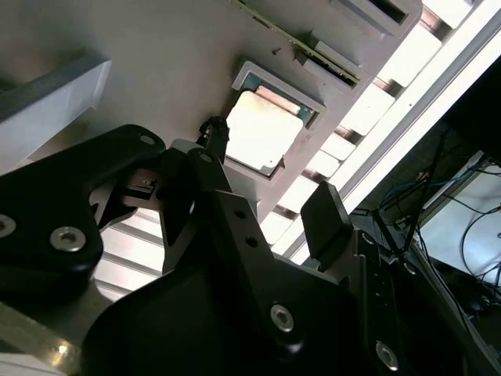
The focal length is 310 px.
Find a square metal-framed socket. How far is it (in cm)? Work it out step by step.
Position in the image: (270, 107)
Opposite edges: (235, 170), (286, 83)
Size in the image = sqrt((286 - 235)^2 + (170 - 83)^2) = 101 px
Actual size: about 6.4 cm
Distance = focal length * actual size / size in the image = 310 * 6.4 / 101 = 19.6 cm
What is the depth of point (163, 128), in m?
0.20
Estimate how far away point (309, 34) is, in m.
0.17
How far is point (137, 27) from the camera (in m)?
0.17
